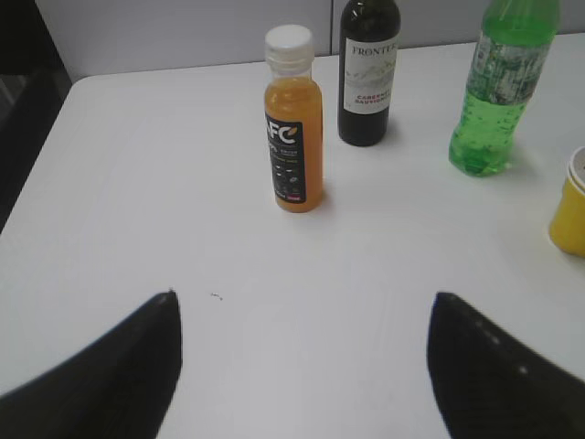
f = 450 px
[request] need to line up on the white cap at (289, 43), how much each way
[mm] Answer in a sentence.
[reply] The sideways and vertical offset from the gripper's axis to the white cap at (289, 43) is 8 millimetres left and 69 millimetres up.
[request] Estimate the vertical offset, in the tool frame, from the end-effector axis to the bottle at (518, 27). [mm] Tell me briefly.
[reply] It's 80 millimetres up.
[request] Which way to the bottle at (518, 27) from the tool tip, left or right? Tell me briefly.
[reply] The bottle at (518, 27) lies to the gripper's right.
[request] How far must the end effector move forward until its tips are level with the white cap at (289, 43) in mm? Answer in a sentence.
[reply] The white cap at (289, 43) lies ahead of the gripper tips, along the gripper axis, by 262 millimetres.
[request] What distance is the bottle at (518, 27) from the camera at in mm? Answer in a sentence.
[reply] Seen from the camera, the bottle at (518, 27) lies at a depth of 364 millimetres.
